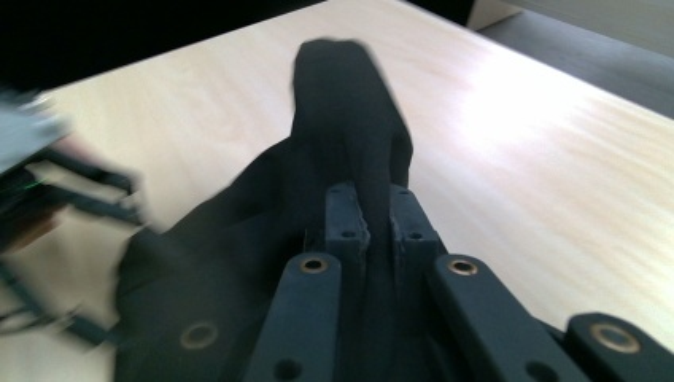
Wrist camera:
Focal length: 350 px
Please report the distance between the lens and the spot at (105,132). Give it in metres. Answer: 0.367 m
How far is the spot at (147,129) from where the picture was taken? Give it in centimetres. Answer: 36.6 cm
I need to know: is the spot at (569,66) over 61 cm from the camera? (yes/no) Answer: Yes
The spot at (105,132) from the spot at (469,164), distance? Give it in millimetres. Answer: 372 mm
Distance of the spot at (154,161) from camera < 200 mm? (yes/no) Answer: No
